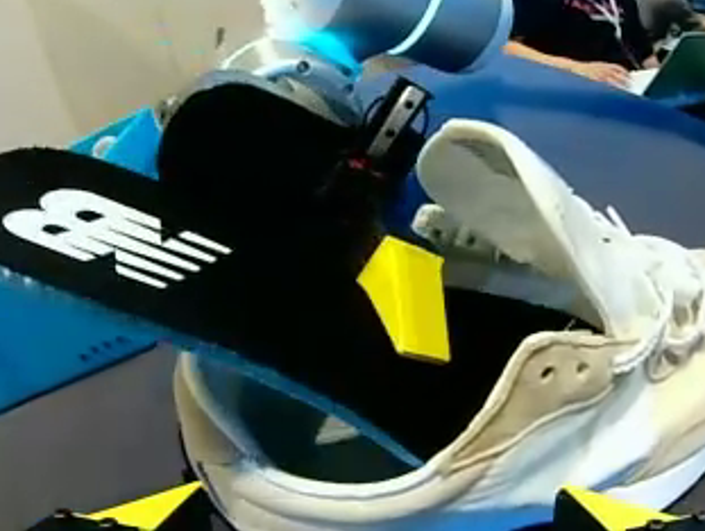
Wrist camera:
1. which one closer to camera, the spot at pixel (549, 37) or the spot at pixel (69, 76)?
Going with the spot at pixel (549, 37).
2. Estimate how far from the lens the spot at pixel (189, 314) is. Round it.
I'd say 4 in.
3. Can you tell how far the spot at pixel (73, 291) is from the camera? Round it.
Somewhere near 3 in.
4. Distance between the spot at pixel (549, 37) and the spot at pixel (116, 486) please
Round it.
Best guess: 59 in.
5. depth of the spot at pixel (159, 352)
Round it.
Its depth is about 14 in.
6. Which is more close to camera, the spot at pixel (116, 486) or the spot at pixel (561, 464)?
Going with the spot at pixel (561, 464).
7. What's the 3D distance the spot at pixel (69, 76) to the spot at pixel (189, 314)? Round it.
The distance is about 106 in.
